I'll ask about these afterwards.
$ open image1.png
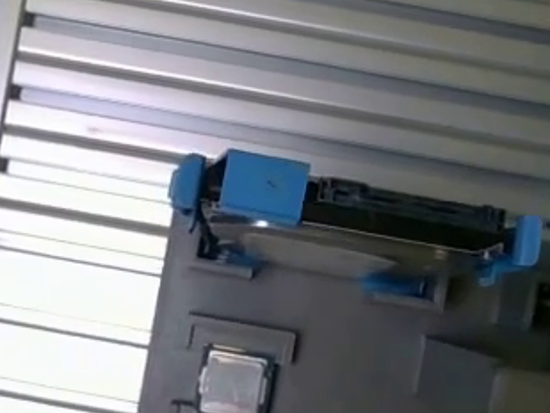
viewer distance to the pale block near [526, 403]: 232 mm.
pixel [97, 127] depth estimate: 383 mm.
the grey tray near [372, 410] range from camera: 363 mm.
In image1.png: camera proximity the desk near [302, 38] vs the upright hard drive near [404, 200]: The upright hard drive.
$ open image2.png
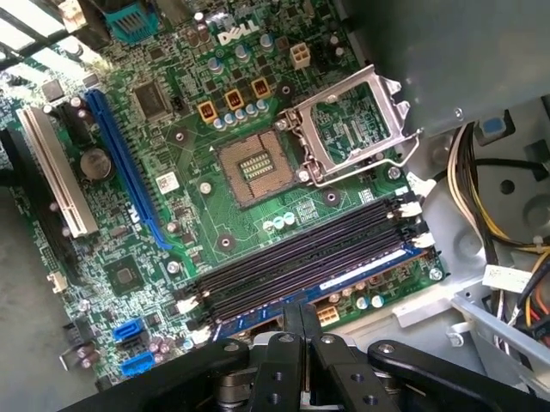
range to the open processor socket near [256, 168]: 220 mm.
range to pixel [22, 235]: 223 mm.
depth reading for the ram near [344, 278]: 196 mm.
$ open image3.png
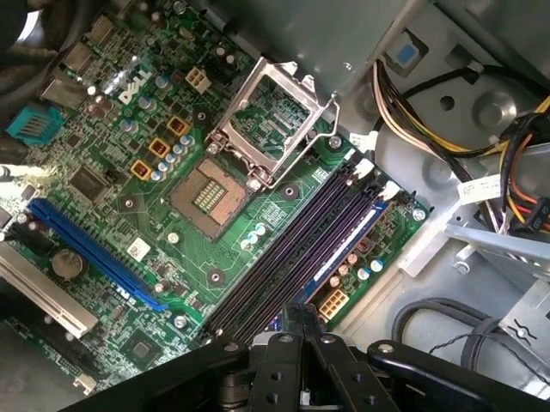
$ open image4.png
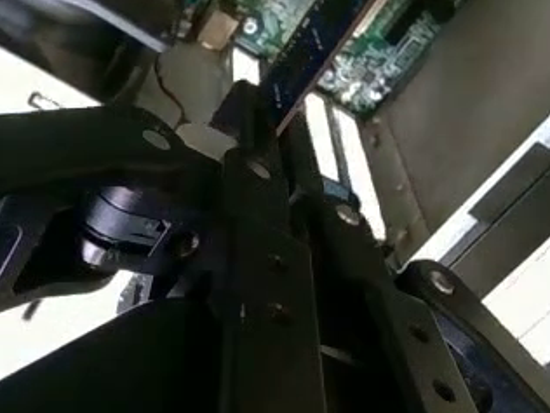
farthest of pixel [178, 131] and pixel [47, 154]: Pixel [178, 131].
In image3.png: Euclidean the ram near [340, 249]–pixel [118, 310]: 152 mm.
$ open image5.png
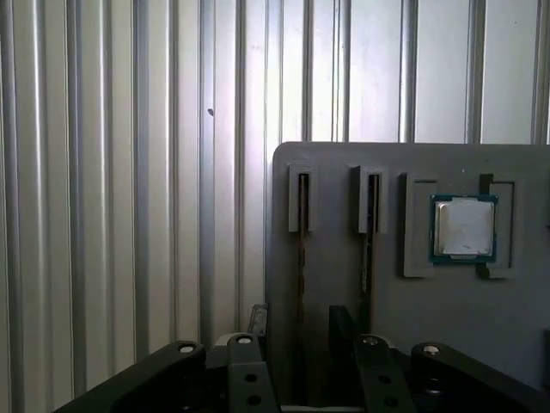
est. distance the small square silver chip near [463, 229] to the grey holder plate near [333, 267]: 73 mm.
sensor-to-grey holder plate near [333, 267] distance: 195 mm.
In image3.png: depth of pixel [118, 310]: 227 mm.
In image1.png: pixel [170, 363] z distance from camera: 361 mm.
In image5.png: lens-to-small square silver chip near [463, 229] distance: 182 mm.
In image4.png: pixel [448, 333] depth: 111 mm.
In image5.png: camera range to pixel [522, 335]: 196 mm.
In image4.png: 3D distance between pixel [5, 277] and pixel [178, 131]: 47 mm.
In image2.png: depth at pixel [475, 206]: 217 mm.
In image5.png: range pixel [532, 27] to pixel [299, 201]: 171 mm.
